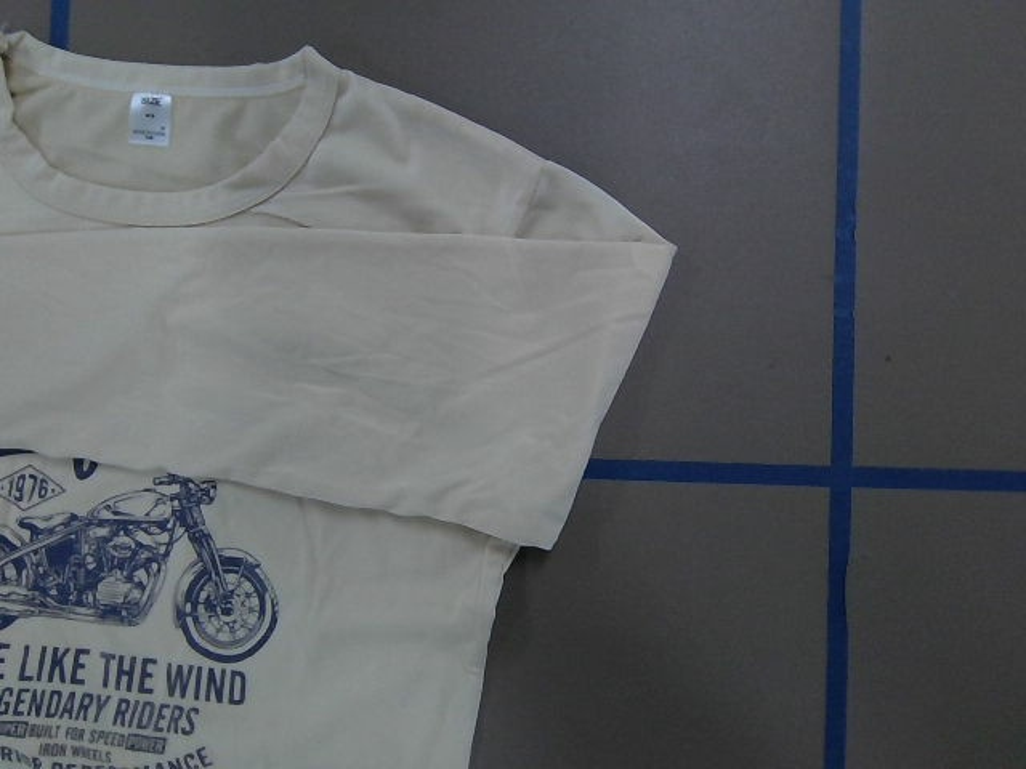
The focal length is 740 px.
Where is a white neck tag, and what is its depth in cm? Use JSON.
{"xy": [151, 108], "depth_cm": 37.4}
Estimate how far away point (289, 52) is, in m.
0.373
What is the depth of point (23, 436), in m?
0.368
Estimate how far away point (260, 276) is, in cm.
36.6
